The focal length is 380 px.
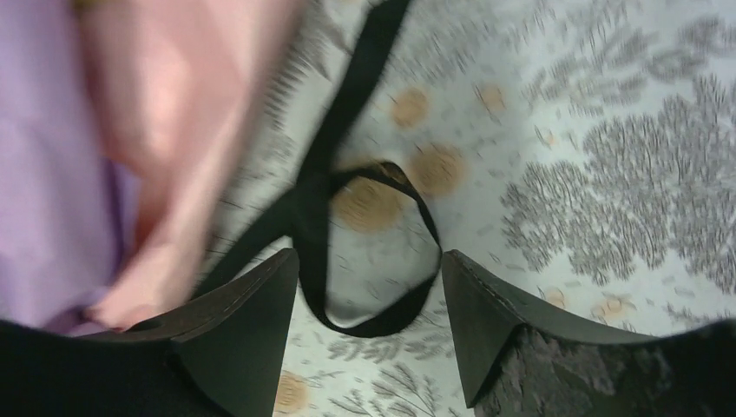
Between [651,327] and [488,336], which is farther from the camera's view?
[651,327]

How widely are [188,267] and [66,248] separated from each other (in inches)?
2.25

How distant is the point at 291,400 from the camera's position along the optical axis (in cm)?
24.5

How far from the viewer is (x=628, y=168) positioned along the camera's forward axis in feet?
0.631

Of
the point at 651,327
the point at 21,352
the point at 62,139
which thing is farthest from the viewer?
the point at 651,327

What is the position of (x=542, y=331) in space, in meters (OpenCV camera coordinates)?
(0.032, 0.022, 0.070)

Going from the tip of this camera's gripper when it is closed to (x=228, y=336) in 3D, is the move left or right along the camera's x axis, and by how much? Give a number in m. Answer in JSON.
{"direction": "left", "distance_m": 0.030}

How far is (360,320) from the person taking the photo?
0.230 m

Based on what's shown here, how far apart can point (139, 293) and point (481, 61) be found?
22.9cm

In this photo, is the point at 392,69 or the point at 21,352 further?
the point at 392,69

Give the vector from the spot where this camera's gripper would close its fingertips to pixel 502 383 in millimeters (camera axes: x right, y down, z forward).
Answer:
(31, 21, -64)

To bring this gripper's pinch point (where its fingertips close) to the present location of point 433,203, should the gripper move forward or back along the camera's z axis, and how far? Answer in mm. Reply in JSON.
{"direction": "forward", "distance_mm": 66}

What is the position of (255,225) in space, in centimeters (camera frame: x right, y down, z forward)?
(-7.3, 0.8, 23.7)

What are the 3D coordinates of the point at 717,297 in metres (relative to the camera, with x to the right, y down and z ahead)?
(0.175, 0.043, 0.188)

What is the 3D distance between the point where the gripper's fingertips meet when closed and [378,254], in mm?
76

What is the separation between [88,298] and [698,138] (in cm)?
32.9

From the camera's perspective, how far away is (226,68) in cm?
18.2

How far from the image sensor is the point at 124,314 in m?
0.214

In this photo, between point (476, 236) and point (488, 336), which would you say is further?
point (476, 236)

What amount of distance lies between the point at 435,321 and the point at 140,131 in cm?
19.6

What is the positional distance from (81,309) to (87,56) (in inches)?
5.40

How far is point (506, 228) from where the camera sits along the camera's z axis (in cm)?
20.8

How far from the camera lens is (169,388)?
5.9 centimetres

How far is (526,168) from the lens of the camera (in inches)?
8.00

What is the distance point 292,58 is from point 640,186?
0.678 ft

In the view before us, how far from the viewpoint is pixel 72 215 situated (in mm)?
182

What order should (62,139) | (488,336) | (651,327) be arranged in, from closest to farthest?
(488,336), (62,139), (651,327)
